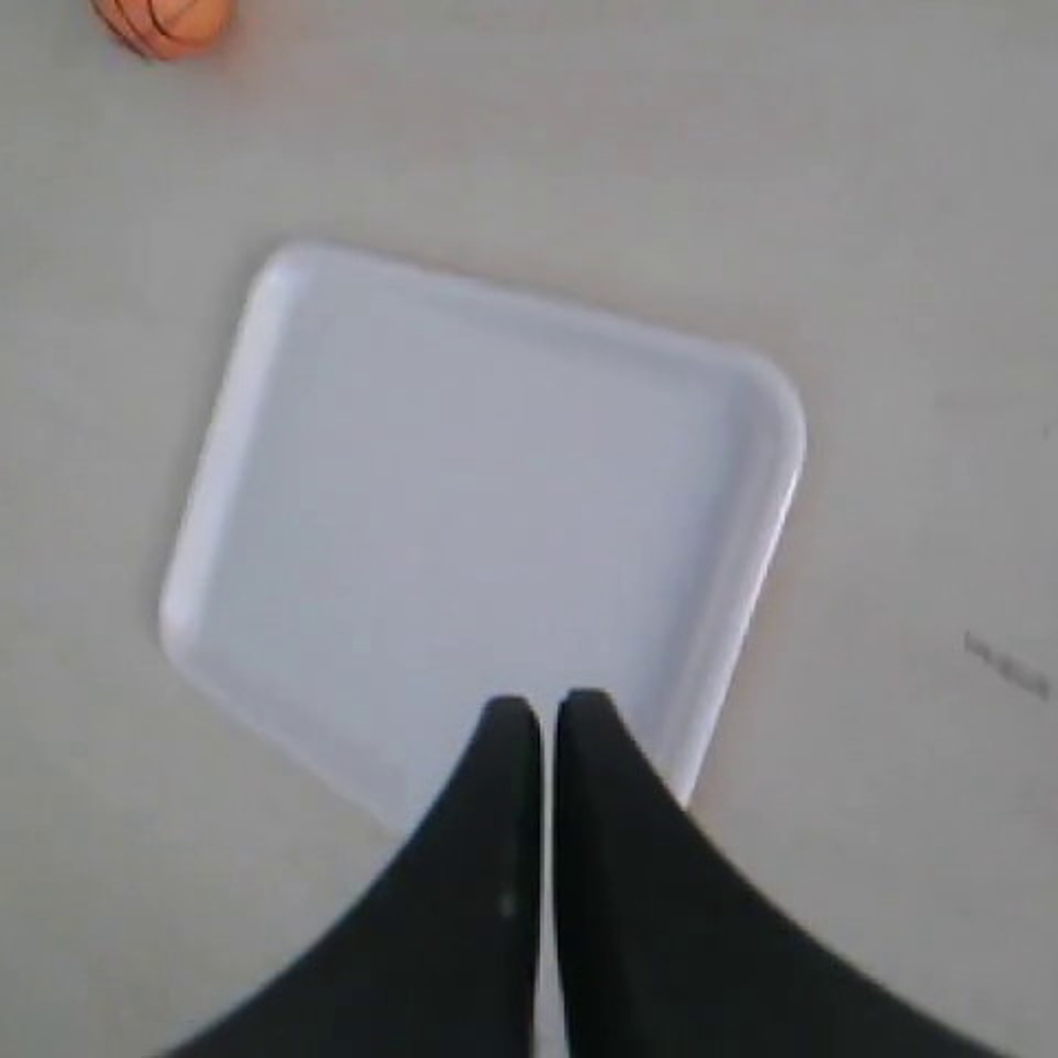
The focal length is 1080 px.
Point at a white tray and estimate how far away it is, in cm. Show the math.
Position in the image: (470, 494)
Edge pixels: (396, 827), (546, 303)
Size in pixels = sqrt((546 - 396)^2 + (827 - 303)^2) = 545 px
Physical size ≈ 18.4 cm
Depth = focal length * physical size / size in pixels = 1080 * 18.4 / 545 = 36.5 cm
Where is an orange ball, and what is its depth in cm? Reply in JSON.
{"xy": [157, 42], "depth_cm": 46.1}
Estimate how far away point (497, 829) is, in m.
0.09
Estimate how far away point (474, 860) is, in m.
0.08
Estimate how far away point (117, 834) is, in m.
0.47
